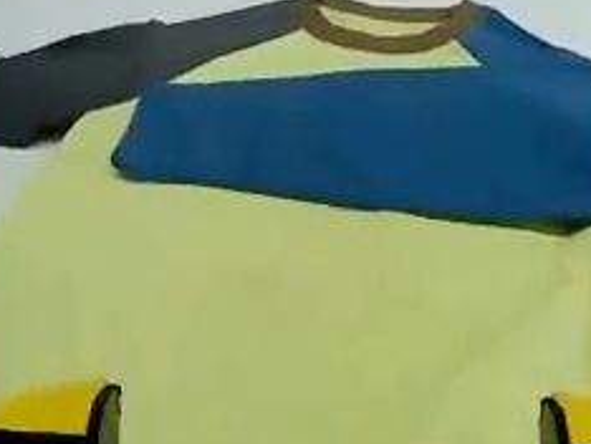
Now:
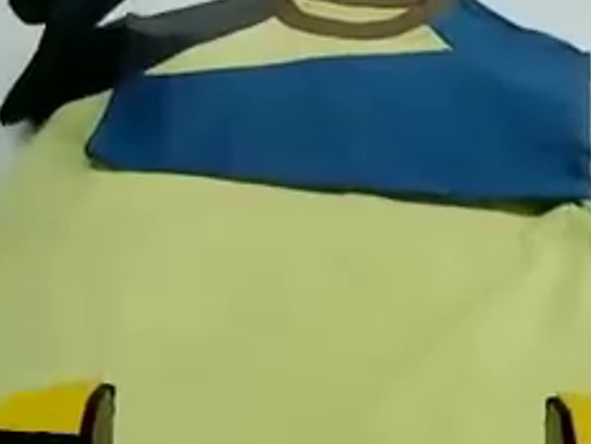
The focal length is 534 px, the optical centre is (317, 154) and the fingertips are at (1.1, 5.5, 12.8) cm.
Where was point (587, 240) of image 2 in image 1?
out of view
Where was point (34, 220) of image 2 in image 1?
[56, 228]
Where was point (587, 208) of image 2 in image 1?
out of view
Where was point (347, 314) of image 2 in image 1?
[377, 330]
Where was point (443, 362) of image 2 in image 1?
[473, 379]
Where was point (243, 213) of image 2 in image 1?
[271, 225]
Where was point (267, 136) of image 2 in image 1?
[296, 149]
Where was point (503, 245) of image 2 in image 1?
[534, 265]
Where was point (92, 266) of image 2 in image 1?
[116, 276]
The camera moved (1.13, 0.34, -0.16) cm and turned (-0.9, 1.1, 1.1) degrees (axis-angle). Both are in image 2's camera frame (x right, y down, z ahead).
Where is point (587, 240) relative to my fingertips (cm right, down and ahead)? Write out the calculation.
Match in image 1: out of view, so can't triangulate
Depth by eye ~ 22.6 cm
Right of the camera ~ 12.7 cm
Down from the camera ~ 4.1 cm
From the fingertips = (right, down, depth) - fingertips = (12.7, 4.1, 22.6) - (1.1, 5.5, 12.8) = (11.6, -1.4, 9.8) cm
If I closed now, would that point be between the fingertips? no
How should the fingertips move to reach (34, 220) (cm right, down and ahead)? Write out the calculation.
Match in image 1: (56, 228)
Lens distortion: too large to triangulate
Depth by eye ~ 27.9 cm
Right of the camera ~ -16.6 cm
Down from the camera ~ 3.9 cm
From the fingertips = (right, down, depth) - fingertips = (-16.6, 3.9, 27.9) - (1.1, 5.5, 12.8) = (-17.7, -1.6, 15.1) cm
If I closed now, would that point be between the fingertips? no
